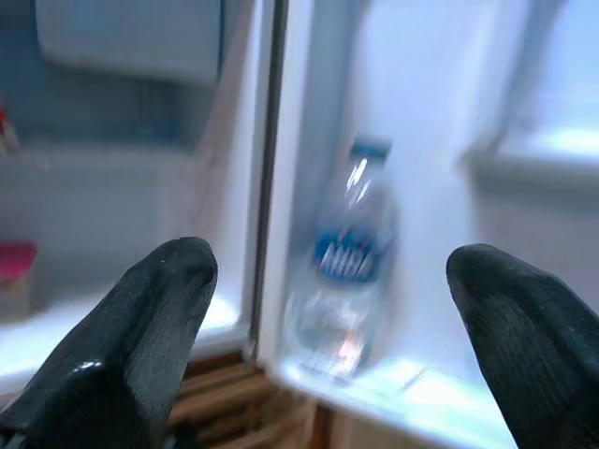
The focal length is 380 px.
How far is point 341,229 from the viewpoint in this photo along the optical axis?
0.985ft

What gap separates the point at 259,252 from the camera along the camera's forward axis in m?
0.421

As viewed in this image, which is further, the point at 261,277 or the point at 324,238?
the point at 261,277

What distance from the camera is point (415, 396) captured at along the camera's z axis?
1.019 feet

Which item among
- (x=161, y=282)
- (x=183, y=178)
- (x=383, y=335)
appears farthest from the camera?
(x=183, y=178)

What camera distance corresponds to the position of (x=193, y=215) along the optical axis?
569mm

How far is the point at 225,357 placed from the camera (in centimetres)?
46.2

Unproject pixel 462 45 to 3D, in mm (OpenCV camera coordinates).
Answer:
(114, -128, 270)

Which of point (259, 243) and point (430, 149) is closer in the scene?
point (430, 149)

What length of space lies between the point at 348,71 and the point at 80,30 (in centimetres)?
26.5

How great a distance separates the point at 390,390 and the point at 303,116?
0.232m

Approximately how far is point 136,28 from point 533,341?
441mm

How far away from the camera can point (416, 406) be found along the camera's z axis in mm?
301

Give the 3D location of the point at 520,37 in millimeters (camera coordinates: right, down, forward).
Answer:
(143, -123, 250)

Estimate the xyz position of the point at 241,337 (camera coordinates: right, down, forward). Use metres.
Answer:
(-0.076, 0.137, 0.460)

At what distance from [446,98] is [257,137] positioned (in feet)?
0.600

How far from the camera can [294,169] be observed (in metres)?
0.305

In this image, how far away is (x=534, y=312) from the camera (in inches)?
2.63

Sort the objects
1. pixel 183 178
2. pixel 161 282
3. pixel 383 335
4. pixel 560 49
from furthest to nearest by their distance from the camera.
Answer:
pixel 183 178 → pixel 383 335 → pixel 560 49 → pixel 161 282

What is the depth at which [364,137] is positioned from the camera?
0.316 m

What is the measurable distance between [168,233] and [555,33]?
505mm

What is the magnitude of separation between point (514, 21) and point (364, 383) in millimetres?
291
